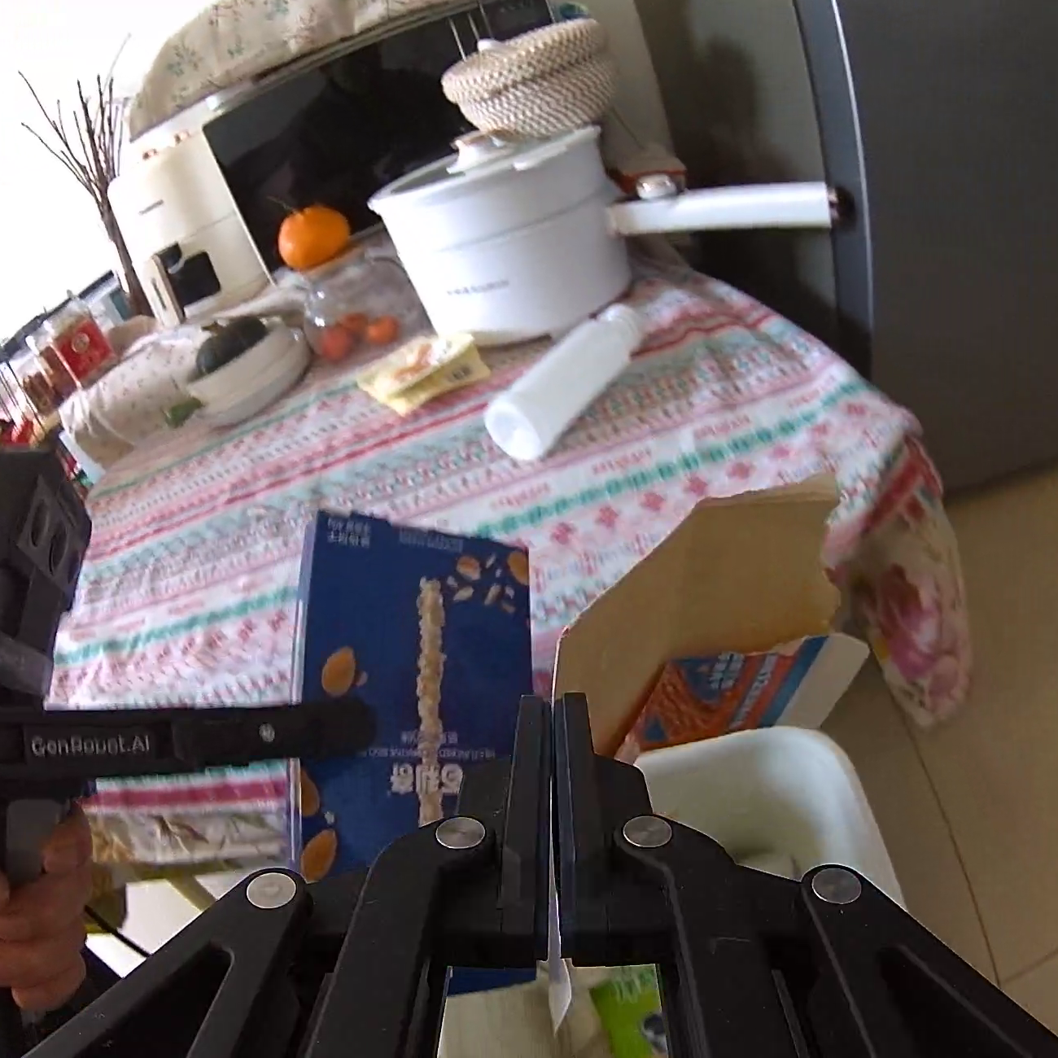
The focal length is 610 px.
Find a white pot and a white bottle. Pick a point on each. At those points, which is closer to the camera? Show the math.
White pot: pixel (509, 244), depth ≈ 47.7 cm
White bottle: pixel (528, 417), depth ≈ 39.7 cm
Comparison: 39.7 < 47.7
Closer to the camera: white bottle
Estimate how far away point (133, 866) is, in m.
0.319
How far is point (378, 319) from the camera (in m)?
0.661
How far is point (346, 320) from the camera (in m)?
0.645
